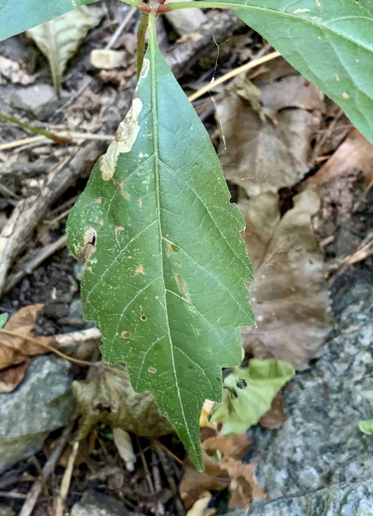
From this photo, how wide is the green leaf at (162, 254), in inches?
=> 1.7 inches.
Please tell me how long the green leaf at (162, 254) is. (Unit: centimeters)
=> 11.5 centimeters.
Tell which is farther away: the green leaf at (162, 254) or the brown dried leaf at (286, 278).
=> The brown dried leaf.
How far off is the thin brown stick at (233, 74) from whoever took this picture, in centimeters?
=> 20.9 centimeters.
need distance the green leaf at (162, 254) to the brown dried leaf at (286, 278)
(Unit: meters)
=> 0.063 meters.
